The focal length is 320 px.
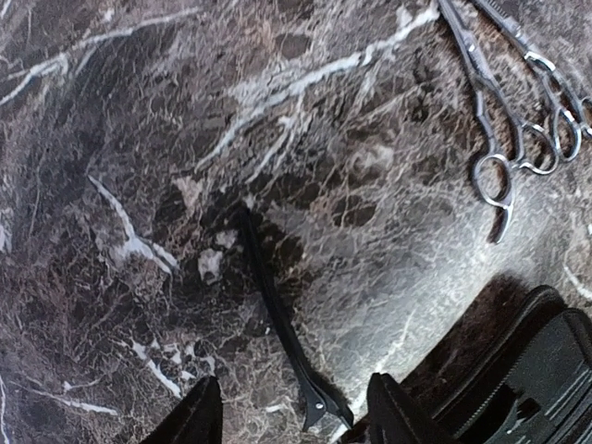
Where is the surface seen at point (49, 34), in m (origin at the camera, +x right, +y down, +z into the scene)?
(-0.162, -0.128, 0.146)

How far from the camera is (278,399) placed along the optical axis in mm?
146

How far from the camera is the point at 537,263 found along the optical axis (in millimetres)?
132

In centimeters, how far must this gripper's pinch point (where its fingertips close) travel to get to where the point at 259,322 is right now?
5.5

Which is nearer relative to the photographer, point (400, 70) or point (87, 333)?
point (400, 70)

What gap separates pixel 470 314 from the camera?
13.6 cm

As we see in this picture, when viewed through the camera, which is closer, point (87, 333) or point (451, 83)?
point (451, 83)

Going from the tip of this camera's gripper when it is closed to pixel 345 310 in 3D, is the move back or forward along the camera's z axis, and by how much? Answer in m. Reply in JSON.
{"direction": "forward", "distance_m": 0.049}

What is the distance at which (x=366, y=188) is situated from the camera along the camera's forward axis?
0.137 meters

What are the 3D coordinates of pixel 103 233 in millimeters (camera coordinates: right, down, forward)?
(-98, 6, 148)

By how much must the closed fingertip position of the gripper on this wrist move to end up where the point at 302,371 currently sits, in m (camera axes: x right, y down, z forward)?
(0.004, 0.018, 0.051)

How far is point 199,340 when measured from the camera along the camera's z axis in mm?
147

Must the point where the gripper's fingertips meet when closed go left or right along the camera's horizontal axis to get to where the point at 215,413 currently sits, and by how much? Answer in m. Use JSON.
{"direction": "left", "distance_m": 0.022}

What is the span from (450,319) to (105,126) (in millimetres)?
203

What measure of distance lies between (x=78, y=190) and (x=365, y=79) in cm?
16.0

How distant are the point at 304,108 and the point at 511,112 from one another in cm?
10.7

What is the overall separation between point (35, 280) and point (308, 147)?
0.604 feet

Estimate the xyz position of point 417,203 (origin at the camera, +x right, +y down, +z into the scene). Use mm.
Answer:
(59, -9, 136)

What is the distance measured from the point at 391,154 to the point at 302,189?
0.043 meters

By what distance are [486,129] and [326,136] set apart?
8.0 centimetres

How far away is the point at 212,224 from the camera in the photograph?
14.3 centimetres

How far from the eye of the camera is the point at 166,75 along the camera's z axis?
0.141 meters

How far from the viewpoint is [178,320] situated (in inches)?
5.81

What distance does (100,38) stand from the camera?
0.143 metres
